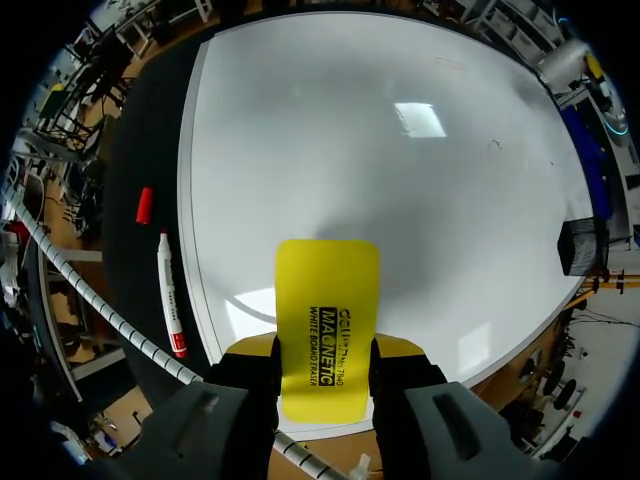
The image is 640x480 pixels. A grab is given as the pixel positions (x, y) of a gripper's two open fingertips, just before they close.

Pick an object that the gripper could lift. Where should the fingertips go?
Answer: [[161, 305], [186, 311]]

